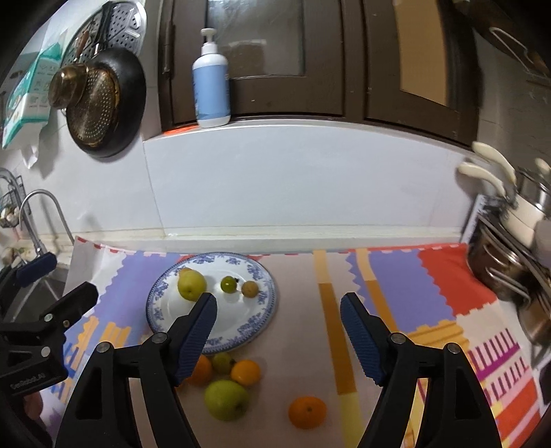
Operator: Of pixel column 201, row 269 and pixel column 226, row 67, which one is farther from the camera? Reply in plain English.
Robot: In this photo, of pixel column 226, row 67 and pixel column 201, row 269, the more distant one is pixel column 201, row 269.
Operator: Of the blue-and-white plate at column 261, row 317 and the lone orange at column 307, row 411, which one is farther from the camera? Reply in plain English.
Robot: In this photo, of the lone orange at column 307, row 411 and the blue-and-white plate at column 261, row 317, the more distant one is the blue-and-white plate.
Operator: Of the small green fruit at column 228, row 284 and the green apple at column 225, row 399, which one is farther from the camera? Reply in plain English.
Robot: In this photo, of the green apple at column 225, row 399 and the small green fruit at column 228, row 284, the more distant one is the small green fruit.
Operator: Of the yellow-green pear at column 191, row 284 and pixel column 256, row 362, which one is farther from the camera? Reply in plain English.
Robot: In this photo, of pixel column 256, row 362 and the yellow-green pear at column 191, row 284, the more distant one is the yellow-green pear at column 191, row 284.
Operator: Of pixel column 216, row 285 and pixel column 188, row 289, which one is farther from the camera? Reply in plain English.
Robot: In this photo, of pixel column 188, row 289 and pixel column 216, row 285, the more distant one is pixel column 216, row 285.
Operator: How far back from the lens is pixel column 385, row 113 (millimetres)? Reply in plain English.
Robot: The picture puts pixel column 385, row 113 at a depth of 330 millimetres.
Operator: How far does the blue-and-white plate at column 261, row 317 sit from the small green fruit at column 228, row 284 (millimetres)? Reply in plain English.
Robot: Measured point to point, the small green fruit at column 228, row 284 and the blue-and-white plate at column 261, row 317 are 79 millimetres apart.
